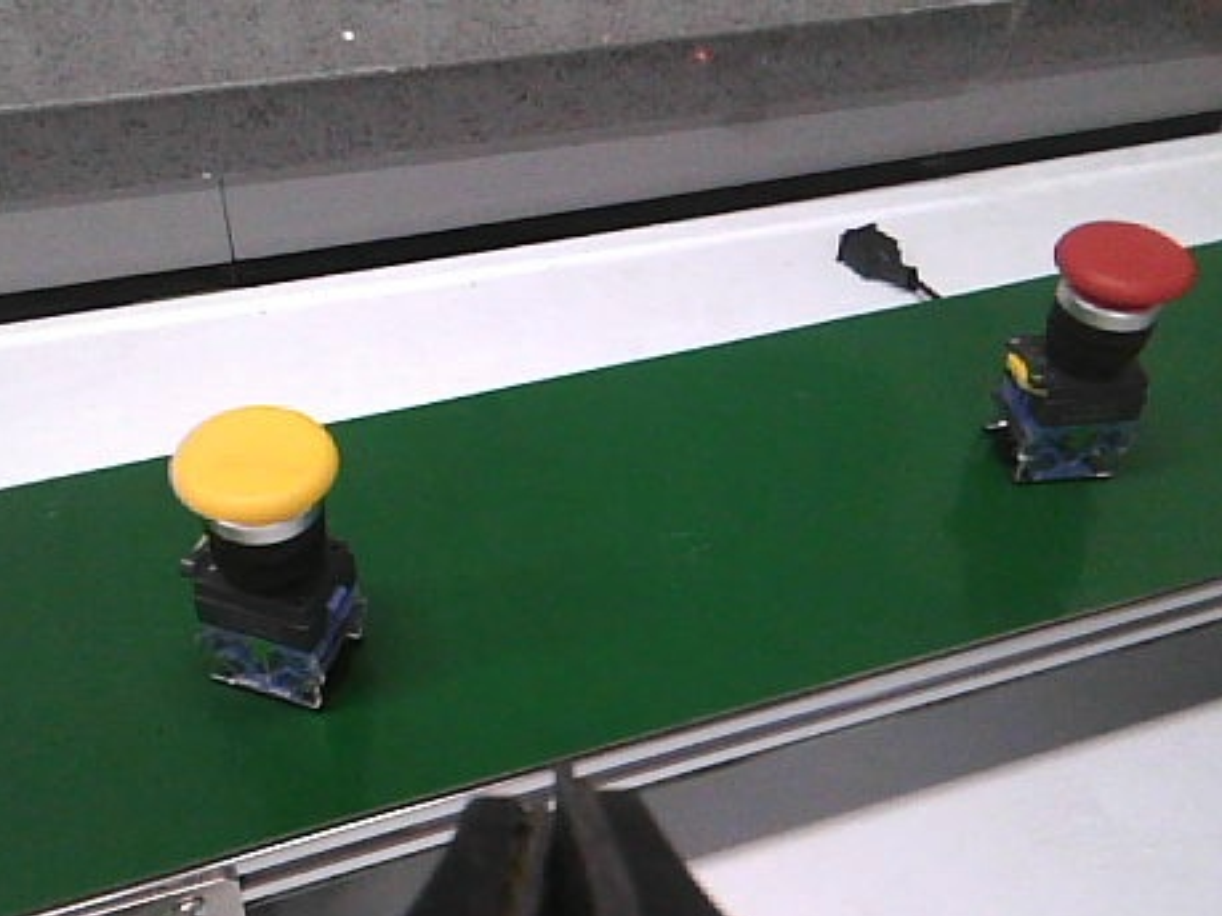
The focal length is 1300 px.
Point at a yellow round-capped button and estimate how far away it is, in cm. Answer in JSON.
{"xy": [256, 464], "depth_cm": 29.4}
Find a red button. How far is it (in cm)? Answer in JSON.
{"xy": [1119, 264], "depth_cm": 36.2}
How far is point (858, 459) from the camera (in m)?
0.418
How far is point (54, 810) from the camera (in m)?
0.321
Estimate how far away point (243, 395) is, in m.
0.536
